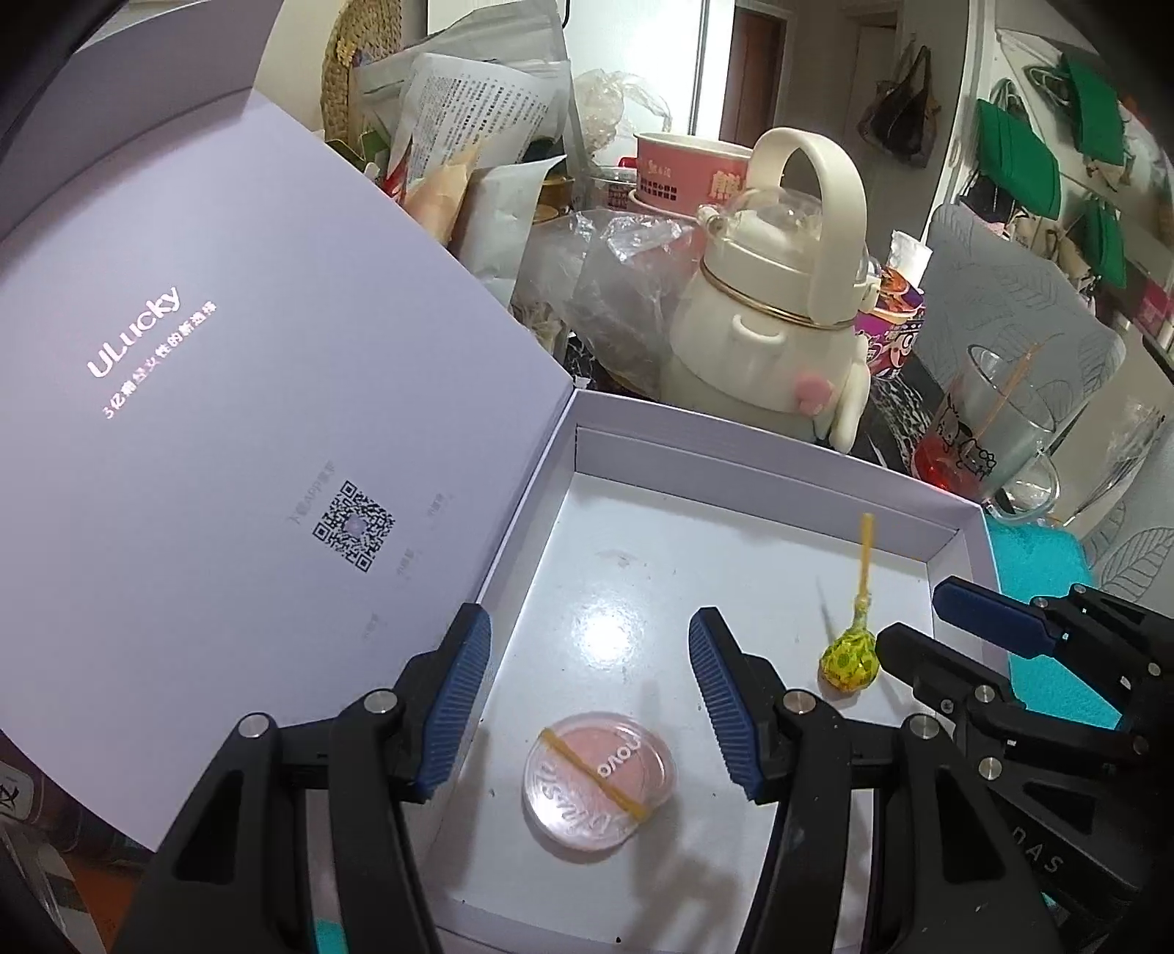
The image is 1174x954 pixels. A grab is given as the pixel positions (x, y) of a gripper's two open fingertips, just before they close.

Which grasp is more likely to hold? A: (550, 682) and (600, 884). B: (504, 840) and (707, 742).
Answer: B

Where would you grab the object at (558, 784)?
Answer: [[573, 690], [616, 869]]

